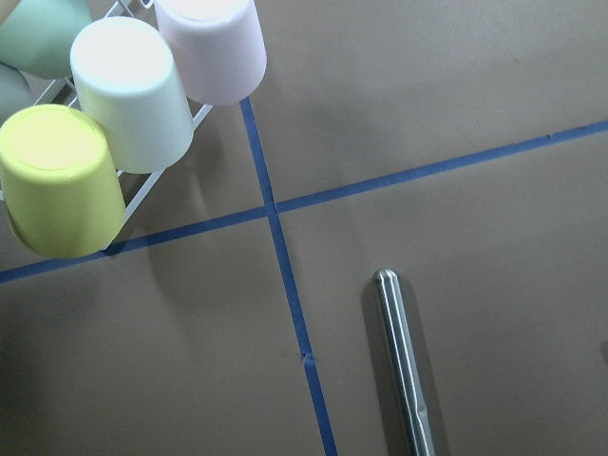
(1) Tell me how far into the scene the spot at pixel [564, 96] sits, measured from the camera. In cm, please. Roughly is fine.
Solution: It's about 41 centimetres away.
(2) I want to know how far the spot at pixel [258, 362] is from the spot at pixel [564, 96]. In cm, please. Roughly is fine.
Solution: They're about 37 centimetres apart.
(3) Distance from the spot at pixel [411, 375] to the spot at pixel [372, 330]? In cm, please. Roughly is fine.
Solution: About 5 centimetres.
(4) camera to the spot at pixel [258, 362] distance pls
In cm, please. Roughly is fine.
Solution: Depth: 38 centimetres.
(5) is the spot at pixel [372, 330] further away than 80 centimetres from cam
(Y/N)
Solution: N
(6) What distance is the spot at pixel [217, 431] from the camera at? In cm, please. Roughly is fine.
Solution: The depth is 38 centimetres.
(7) Need depth of the spot at pixel [473, 312] from the camera. In cm, please. Roughly is fine.
Solution: 39 centimetres.
(8) What is the depth value of the spot at pixel [419, 274]? In cm, please. Roughly is fine.
Solution: About 39 centimetres.
